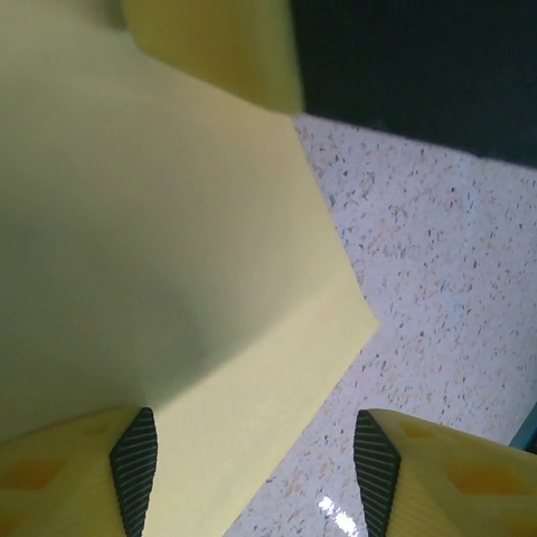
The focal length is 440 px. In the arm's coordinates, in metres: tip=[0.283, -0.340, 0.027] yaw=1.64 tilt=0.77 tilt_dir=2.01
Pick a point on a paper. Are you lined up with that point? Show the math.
Paper: pixel (112, 234)
Going straight down, the gripper lands at: (208, 398)
Offset right in the picture ≈ -0.022 m
Offset up in the picture ≈ 0.043 m
Picture right, in the arm's axes = (cos(yaw), sin(yaw)) = (cos(1.64), sin(1.64)) = (-0.069, 0.998)
Picture up, in the arm's axes = (-sin(yaw), cos(yaw)) = (-0.998, -0.069)
Move = offset right × picture right + offset up × picture up = -0.022 × (-0.069, 0.998) + 0.043 × (-0.998, -0.069) = (-0.041, -0.025) m
Target = tip + move = (0.283, -0.340) + (-0.041, -0.025) = (0.242, -0.365) m
Length of the move = √((-0.041)² + (-0.025)²) = 0.048 m
Lined up (within 0.02 m)? 0.048 ≥ 0.02, so no
